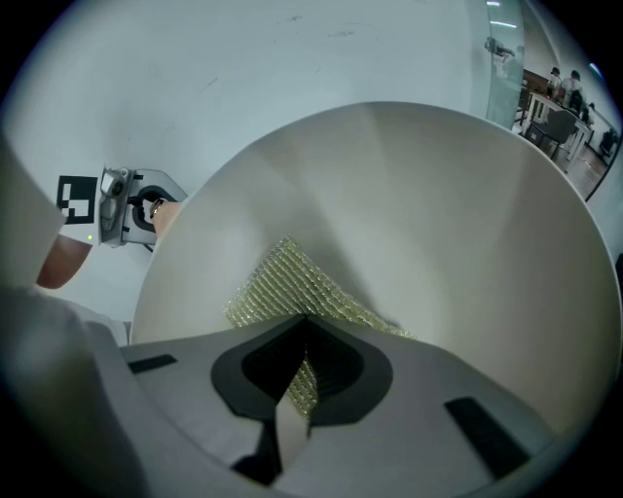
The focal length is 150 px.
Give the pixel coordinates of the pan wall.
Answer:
[458, 213]

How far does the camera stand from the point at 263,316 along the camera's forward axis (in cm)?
12.2

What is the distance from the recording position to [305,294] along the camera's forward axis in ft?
0.407

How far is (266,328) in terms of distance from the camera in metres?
0.082

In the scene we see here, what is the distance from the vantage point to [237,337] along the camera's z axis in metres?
0.066

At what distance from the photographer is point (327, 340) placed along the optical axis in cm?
7.9

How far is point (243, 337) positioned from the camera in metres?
0.066

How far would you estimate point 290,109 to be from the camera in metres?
0.336

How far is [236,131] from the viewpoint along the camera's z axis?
338 millimetres
